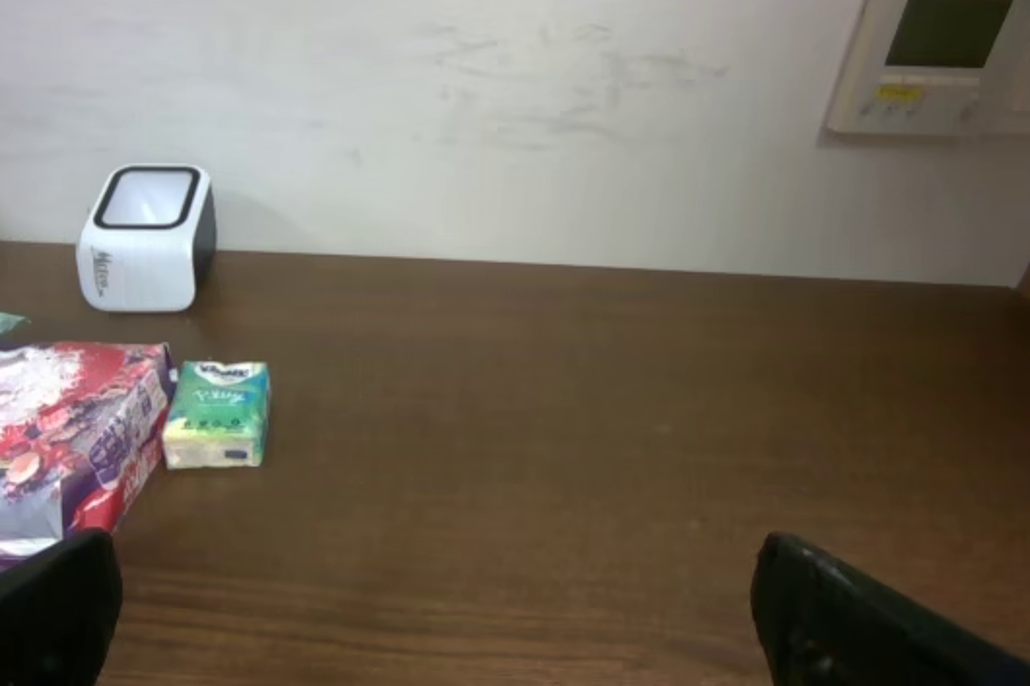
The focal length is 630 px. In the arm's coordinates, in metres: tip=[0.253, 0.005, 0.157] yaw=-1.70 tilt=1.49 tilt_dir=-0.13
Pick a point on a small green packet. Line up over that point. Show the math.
Small green packet: at (216, 416)
Where the gripper would land: below the image
Error right in the image ≈ -0.117 m
Error up in the image ≈ 0.218 m
Image right, in the arm's axes = (cos(yaw), sin(yaw)) = (cos(-1.70), sin(-1.70)) = (-0.129, -0.992)
Image up, in the arm's axes = (-sin(yaw), cos(yaw)) = (0.992, -0.129)
Move = error right × image right + error up × image up = -0.117 × (-0.129, -0.992) + 0.218 × (0.992, -0.129) = (0.231, 0.088) m
Target = tip + move = (0.253, 0.005) + (0.231, 0.088) = (0.484, 0.093) m
Length of the move = √(0.231² + 0.088²) = 0.247 m
Lined up before the move (within 0.02 m)? 0.247 ≥ 0.02, so no
